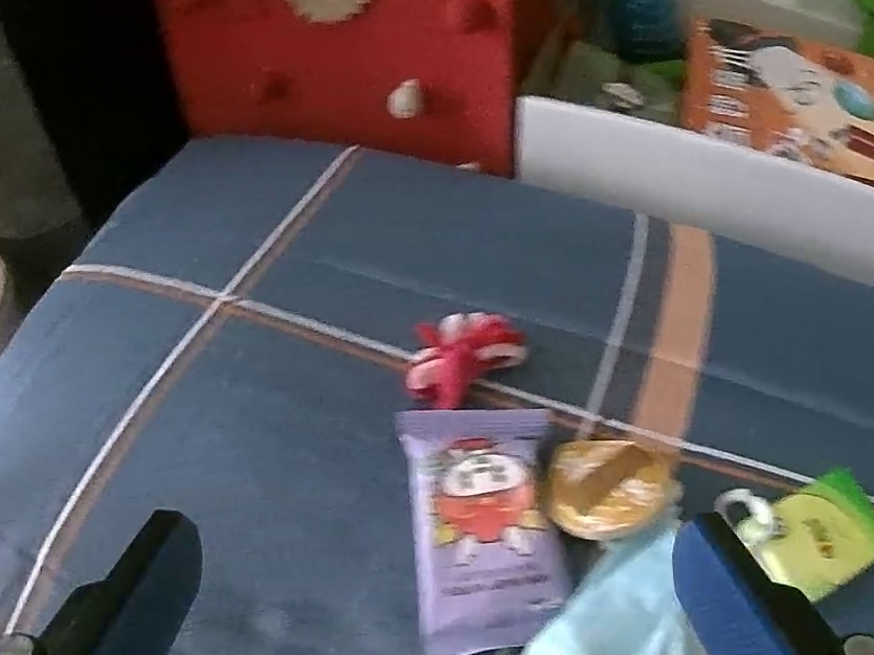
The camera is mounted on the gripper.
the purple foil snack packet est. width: 0.054m
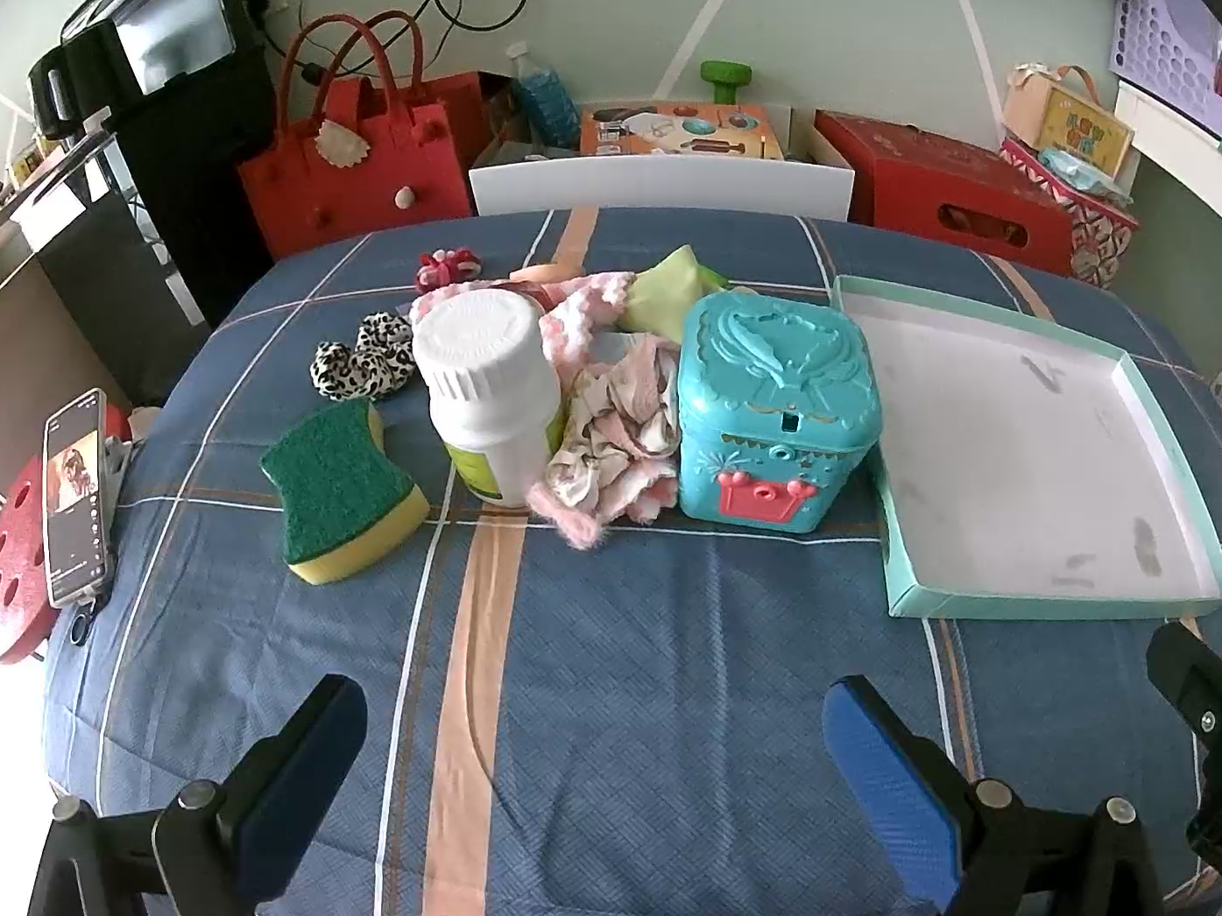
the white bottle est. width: 0.058m
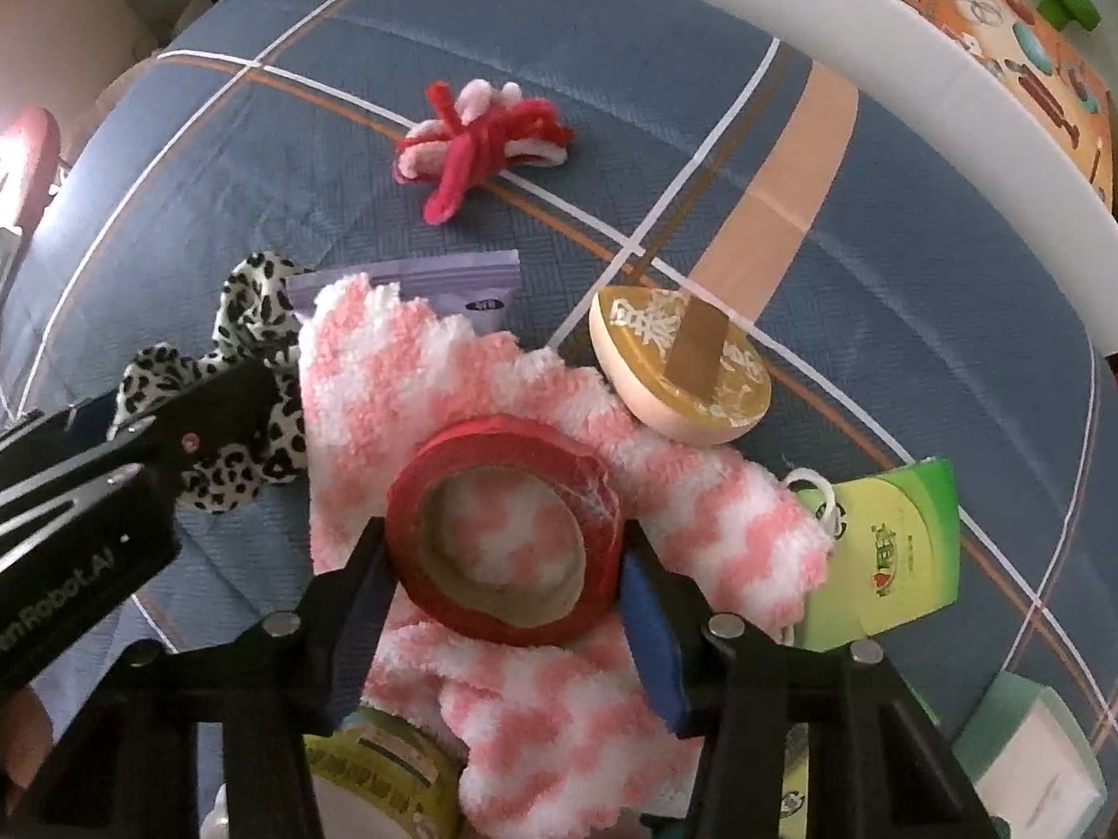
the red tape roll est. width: 0.052m
